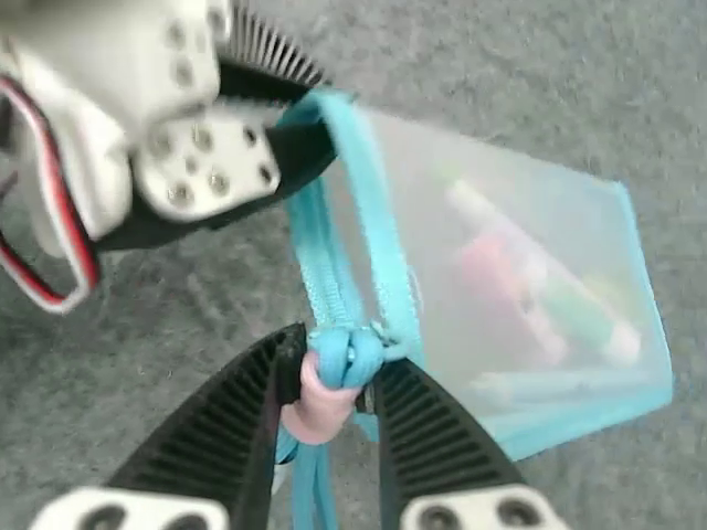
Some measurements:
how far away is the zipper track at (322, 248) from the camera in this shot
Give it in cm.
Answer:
18.0 cm
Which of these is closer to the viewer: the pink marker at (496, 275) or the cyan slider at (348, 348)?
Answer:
the cyan slider
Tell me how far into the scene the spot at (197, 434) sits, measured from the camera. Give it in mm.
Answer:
91 mm
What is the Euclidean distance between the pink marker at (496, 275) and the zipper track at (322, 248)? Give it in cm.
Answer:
11.8 cm
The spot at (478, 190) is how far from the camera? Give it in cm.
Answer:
27.0 cm
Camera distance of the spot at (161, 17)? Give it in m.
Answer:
0.104 m
